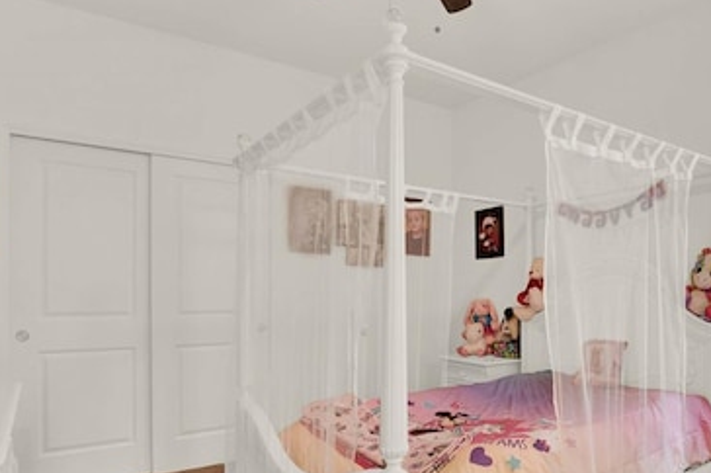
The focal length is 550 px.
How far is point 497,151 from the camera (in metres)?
4.46

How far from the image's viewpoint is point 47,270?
361 cm

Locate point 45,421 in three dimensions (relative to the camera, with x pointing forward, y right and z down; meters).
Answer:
(3.51, -1.79, 1.11)

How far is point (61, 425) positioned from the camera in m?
3.55

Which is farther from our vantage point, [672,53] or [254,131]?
[254,131]

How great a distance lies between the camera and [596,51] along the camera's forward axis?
142 inches

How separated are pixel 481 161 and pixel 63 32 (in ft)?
9.58

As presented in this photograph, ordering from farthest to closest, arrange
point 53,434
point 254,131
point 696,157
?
point 254,131 > point 53,434 > point 696,157

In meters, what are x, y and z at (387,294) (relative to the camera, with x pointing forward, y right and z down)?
(1.67, 0.11, 0.18)

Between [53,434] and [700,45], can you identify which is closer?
[700,45]

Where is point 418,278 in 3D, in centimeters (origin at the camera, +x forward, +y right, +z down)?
(350, 42, 28)

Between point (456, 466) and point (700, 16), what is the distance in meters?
2.88

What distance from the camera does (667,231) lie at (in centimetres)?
222

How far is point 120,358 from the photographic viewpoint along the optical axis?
146 inches

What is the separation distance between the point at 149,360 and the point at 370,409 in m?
2.38

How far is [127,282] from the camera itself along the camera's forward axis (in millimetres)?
3790

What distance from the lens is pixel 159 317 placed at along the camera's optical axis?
3.80 m

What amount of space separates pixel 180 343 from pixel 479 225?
226 cm

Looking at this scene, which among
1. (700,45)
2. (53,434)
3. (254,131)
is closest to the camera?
(700,45)

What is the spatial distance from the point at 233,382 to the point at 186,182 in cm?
167

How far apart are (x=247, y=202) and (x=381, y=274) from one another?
1193mm

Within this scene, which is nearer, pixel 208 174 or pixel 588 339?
pixel 588 339

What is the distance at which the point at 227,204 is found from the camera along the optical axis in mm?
4102
